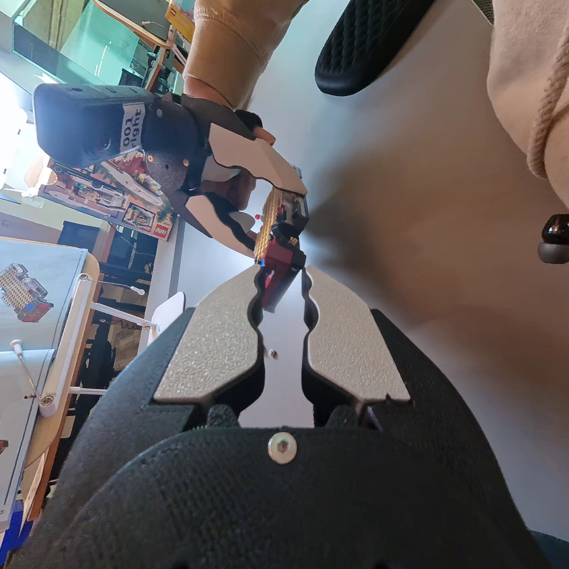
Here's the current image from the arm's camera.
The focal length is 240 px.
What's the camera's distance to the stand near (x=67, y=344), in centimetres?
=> The stand near (x=67, y=344) sits about 34 centimetres away.
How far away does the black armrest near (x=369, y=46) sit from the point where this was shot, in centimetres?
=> 25 centimetres from the camera.
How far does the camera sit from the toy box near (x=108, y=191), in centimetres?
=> I'd estimate 56 centimetres.
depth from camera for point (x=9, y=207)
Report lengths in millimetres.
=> Around 3050 millimetres.
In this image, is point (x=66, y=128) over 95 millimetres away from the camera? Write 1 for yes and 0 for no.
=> 1
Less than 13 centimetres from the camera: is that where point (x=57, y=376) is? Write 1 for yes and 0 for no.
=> 0
